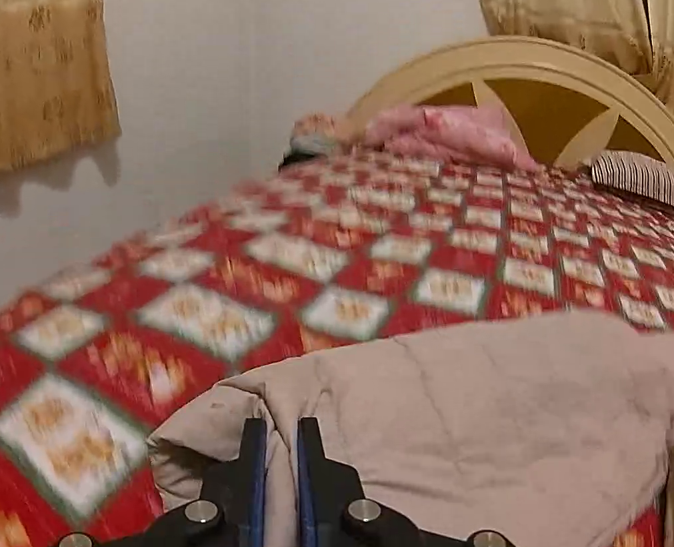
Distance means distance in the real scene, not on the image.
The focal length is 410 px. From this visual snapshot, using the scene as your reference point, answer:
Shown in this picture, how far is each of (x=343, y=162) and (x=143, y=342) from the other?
967 millimetres

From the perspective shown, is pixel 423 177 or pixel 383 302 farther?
pixel 423 177

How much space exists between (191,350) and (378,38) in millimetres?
1852

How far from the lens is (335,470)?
0.08m

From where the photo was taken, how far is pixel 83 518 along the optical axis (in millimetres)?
175

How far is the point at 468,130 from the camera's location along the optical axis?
1281 millimetres

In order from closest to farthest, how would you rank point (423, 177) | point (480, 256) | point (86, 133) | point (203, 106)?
point (480, 256), point (423, 177), point (86, 133), point (203, 106)

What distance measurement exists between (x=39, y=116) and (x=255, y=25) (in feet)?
4.41

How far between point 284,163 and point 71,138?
2.944 ft

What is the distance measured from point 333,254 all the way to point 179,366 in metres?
0.28

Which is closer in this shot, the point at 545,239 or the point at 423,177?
the point at 545,239

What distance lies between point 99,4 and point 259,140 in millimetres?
1214

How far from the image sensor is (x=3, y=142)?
89.0cm

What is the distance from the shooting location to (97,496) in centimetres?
19.1

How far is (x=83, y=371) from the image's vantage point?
295mm

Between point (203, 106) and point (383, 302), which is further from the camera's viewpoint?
point (203, 106)

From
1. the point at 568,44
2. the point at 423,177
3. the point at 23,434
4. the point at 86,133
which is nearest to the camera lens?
the point at 23,434

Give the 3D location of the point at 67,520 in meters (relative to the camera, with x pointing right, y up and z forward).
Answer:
(-0.155, -0.143, 0.170)

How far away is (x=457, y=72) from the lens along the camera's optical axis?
159.2cm

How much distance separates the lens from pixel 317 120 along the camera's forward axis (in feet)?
6.05

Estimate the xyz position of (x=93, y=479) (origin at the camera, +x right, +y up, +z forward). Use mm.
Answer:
(-151, -128, 201)

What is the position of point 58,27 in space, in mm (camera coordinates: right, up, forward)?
(-858, 861, 943)

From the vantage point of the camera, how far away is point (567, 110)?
1.44m
